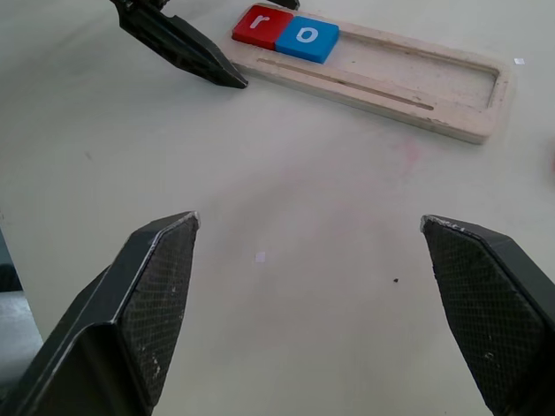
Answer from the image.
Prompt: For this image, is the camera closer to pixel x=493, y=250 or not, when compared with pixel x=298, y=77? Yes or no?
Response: Yes

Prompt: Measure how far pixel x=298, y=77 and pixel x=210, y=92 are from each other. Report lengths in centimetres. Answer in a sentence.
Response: Between pixel x=298, y=77 and pixel x=210, y=92, the distance is 5.5 cm.

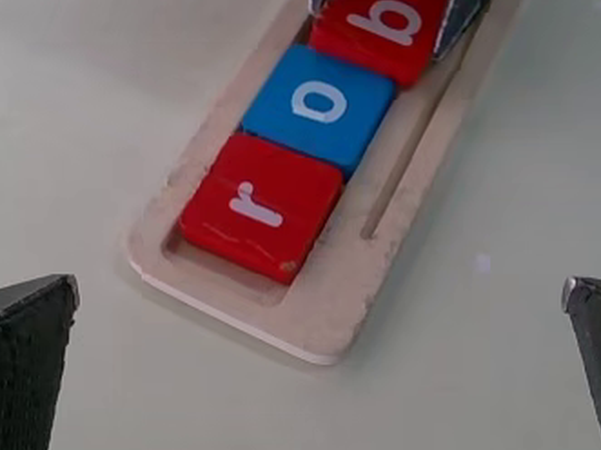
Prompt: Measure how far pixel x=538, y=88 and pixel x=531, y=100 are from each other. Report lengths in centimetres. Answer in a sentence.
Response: Between pixel x=538, y=88 and pixel x=531, y=100, the distance is 0.5 cm.

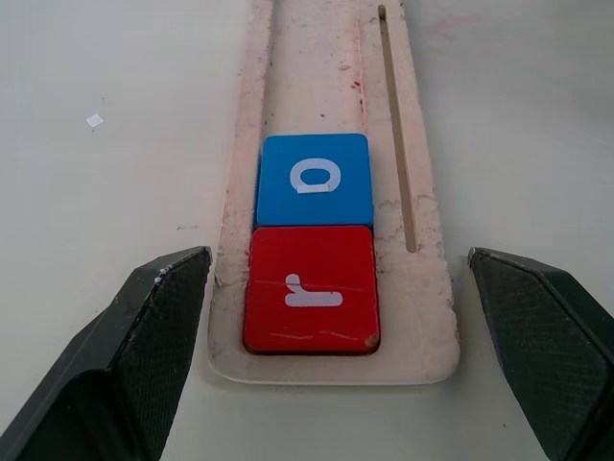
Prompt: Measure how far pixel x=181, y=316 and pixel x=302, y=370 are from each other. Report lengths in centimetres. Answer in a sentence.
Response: Between pixel x=181, y=316 and pixel x=302, y=370, the distance is 3.0 cm.

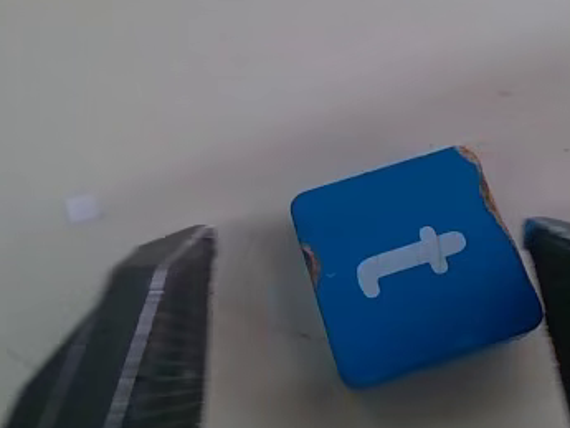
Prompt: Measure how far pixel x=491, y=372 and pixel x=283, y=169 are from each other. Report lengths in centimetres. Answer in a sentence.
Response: Between pixel x=491, y=372 and pixel x=283, y=169, the distance is 4.9 cm.

